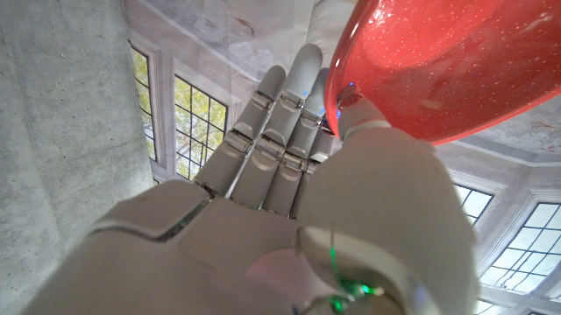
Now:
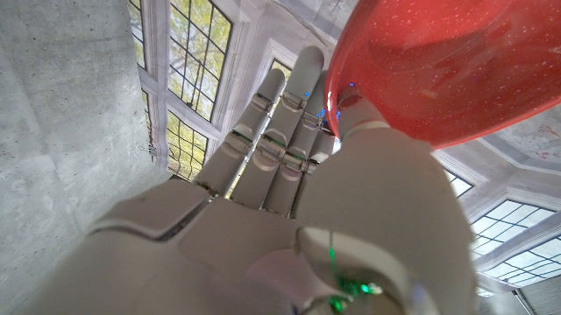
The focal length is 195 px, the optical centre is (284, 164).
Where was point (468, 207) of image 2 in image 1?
[500, 220]
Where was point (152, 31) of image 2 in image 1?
[160, 129]
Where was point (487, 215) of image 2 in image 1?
[526, 225]
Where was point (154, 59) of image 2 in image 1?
[163, 150]
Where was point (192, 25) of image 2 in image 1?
[194, 116]
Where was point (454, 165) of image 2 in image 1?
[464, 179]
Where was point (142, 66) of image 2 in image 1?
[153, 158]
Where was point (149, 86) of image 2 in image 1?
[159, 174]
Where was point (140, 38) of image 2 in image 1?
[151, 136]
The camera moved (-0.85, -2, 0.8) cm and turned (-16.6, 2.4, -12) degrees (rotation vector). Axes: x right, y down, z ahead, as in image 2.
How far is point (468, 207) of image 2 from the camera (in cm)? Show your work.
Same point in image 1: (500, 220)
Lens distortion: small
Corrected for the turn = (500, 220) rotated by (16.6, -2.4, 12) degrees = (461, 199)
Disparity in y = 199 − 207 = -8 px, too small to triangulate
Depth ≈ 57.6 cm
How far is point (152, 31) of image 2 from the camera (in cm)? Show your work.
Same point in image 1: (160, 129)
Lens distortion: small, but non-square pixels can throw off triangulation
Depth ≈ 51.6 cm
